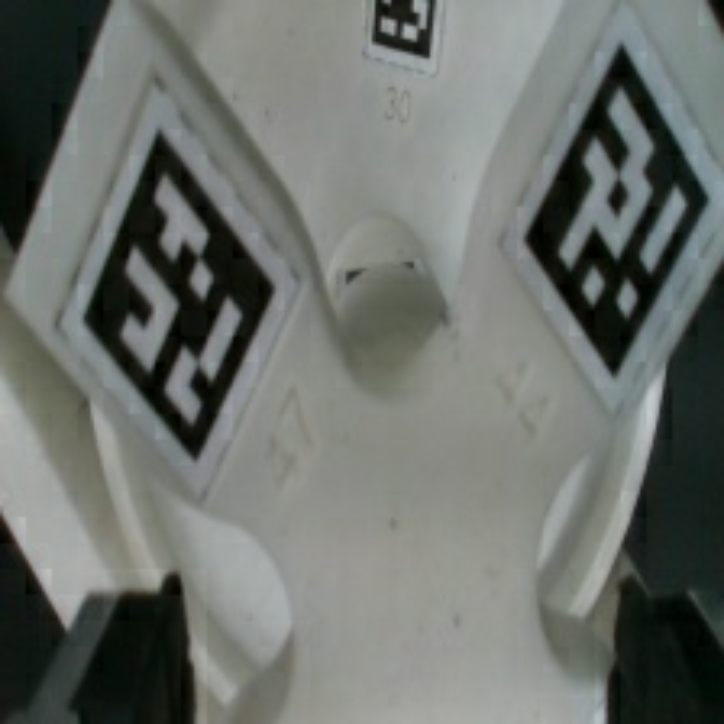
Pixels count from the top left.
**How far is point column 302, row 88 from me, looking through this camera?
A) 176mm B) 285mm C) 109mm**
A)

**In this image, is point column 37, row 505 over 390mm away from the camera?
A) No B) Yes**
A)

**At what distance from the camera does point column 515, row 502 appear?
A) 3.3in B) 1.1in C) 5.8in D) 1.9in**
A)

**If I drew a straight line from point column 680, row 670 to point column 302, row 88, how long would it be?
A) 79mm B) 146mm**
B)

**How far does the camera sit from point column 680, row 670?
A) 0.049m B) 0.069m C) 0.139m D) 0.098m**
B)

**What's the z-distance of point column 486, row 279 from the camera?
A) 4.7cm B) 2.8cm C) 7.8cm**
C)

